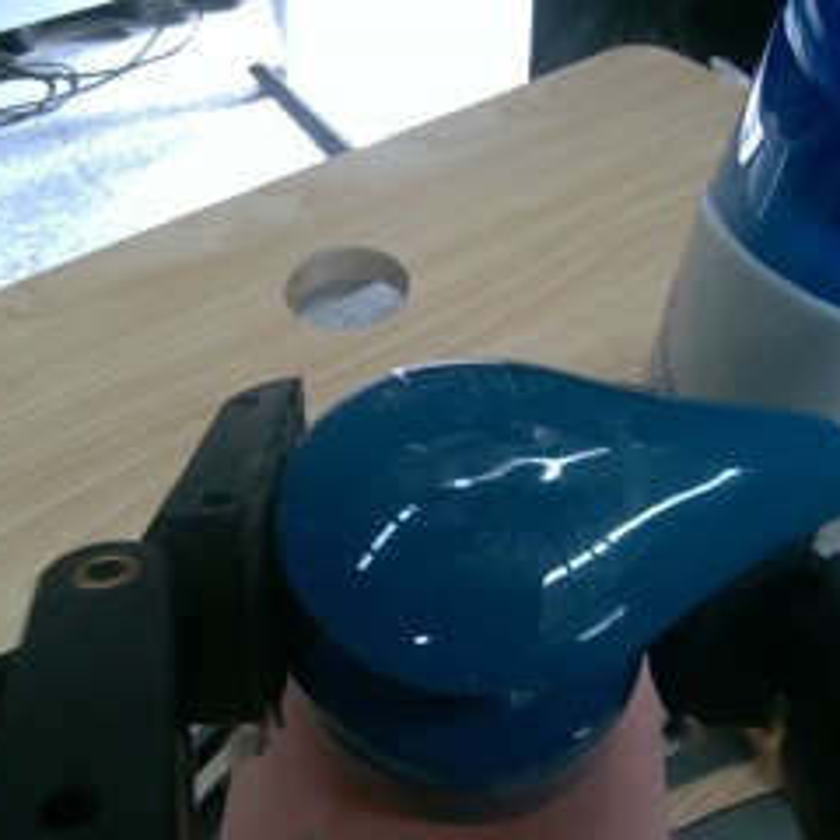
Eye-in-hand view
Along its longest axis, how long is the blue teardrop cap at (526, 505)?
Approx. 0.053 meters
Does the blue teardrop cap at (526, 505) measure less than 0.051 meters from side to side? Answer yes or no.
Yes
